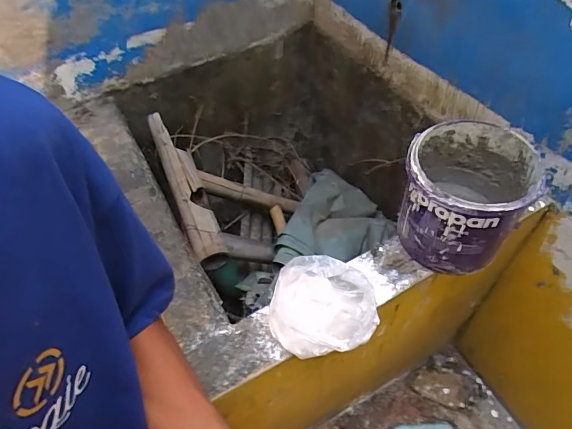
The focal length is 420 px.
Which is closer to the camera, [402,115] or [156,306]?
[156,306]

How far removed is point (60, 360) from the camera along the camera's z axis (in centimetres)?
27.5

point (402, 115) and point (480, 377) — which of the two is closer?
point (402, 115)

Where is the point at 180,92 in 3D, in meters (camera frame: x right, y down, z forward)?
(-0.302, -0.348, 1.192)

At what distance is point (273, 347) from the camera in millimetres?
646

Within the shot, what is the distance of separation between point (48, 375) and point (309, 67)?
1.24 meters

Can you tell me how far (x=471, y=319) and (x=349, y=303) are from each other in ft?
2.19

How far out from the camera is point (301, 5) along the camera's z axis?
1.17 meters

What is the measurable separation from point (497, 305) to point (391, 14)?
0.75 meters

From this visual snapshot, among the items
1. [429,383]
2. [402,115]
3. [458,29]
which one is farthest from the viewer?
[429,383]

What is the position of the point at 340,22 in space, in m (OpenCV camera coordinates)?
(0.148, -0.524, 1.139)

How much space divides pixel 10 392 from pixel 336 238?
896 mm

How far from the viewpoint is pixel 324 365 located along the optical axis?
0.76 metres

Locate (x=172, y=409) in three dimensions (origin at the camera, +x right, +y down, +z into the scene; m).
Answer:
(-0.103, 0.177, 0.381)

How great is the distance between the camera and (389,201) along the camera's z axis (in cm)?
128.9

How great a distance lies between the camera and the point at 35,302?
238 mm

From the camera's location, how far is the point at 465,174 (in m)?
0.74

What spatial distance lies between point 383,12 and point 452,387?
1.07 meters

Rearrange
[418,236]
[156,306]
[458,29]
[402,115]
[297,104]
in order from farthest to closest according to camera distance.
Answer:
[297,104], [402,115], [458,29], [418,236], [156,306]

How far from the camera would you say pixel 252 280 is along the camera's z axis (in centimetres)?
112.7

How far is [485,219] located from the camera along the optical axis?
0.58 meters

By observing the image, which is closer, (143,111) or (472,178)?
(472,178)

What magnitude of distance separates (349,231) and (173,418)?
798 millimetres
